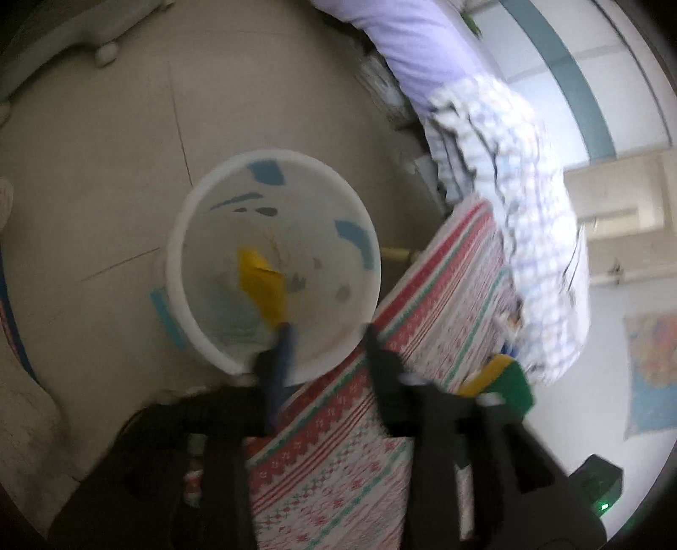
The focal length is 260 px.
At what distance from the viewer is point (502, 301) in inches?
17.26

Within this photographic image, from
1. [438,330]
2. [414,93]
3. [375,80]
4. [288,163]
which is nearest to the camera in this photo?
[288,163]

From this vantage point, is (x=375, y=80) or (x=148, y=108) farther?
(x=375, y=80)

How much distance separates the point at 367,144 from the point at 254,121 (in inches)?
13.88

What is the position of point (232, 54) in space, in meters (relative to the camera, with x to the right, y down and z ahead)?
(-0.250, -0.558, 0.477)

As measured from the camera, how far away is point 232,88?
477mm

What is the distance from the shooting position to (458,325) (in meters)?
0.319

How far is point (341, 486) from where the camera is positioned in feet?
0.606

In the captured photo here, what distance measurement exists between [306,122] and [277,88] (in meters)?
0.126

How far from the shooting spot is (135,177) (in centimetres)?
35.7

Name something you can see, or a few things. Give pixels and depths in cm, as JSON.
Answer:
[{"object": "white bin", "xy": [178, 271], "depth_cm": 14.4}]

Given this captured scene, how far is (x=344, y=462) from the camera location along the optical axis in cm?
18.9

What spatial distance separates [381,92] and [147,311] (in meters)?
0.890

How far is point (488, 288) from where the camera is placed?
394 mm

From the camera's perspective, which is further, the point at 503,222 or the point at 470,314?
the point at 503,222

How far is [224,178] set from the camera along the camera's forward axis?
0.166 m

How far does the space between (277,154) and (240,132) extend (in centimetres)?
39.1

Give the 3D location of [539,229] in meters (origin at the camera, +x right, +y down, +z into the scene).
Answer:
(0.414, -0.073, 0.380)
